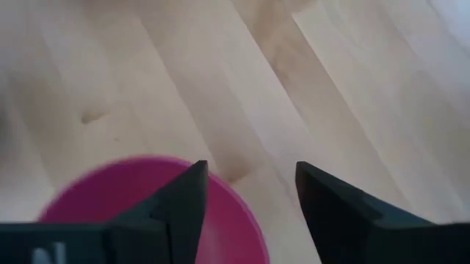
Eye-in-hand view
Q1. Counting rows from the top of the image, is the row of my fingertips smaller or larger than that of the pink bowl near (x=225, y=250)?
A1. smaller

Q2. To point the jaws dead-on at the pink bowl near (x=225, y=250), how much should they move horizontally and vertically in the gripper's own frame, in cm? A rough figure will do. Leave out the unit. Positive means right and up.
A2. [-2, -11]

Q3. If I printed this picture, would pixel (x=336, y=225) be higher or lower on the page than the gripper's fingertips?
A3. lower

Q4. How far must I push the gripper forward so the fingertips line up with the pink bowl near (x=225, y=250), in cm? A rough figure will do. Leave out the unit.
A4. 6

